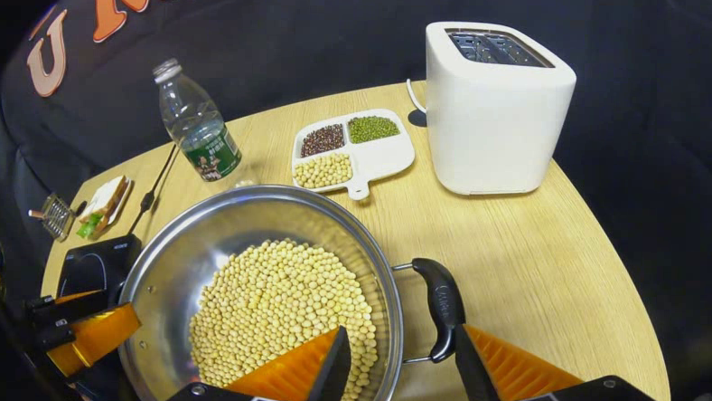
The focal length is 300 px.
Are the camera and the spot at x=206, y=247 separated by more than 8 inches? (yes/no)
Yes.
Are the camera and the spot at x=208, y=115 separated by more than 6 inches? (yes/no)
Yes.
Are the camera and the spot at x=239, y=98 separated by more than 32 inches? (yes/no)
No.
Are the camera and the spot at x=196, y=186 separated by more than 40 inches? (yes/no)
No.
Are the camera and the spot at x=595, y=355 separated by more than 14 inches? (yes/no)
No.
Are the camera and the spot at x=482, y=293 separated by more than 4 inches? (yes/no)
Yes.
